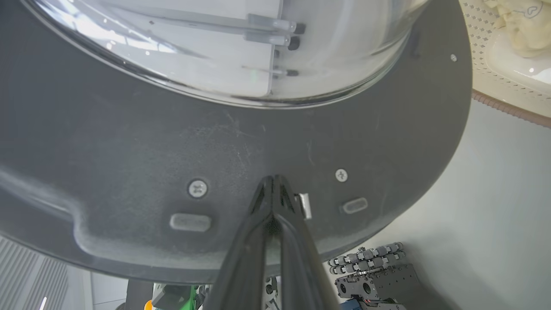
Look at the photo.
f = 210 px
the spot at pixel 496,48 or the spot at pixel 474,265 in front: The spot at pixel 496,48.
depth of the spot at pixel 510,240: 34.2 centimeters.
the spot at pixel 500,196 depth estimate: 35.7 centimeters.
deeper object, the spot at pixel 426,264 vs the spot at pixel 476,116: The spot at pixel 426,264.
the spot at pixel 486,21 z-depth: 31.9 centimeters.
true distance the spot at pixel 496,48 to the spot at pixel 474,265: 38.8 centimeters.
the spot at pixel 510,240 ↔ the spot at pixel 500,196 distance: 7.5 centimeters.
the spot at pixel 476,116 to the spot at pixel 426,264 straight line: 33.3 centimeters.
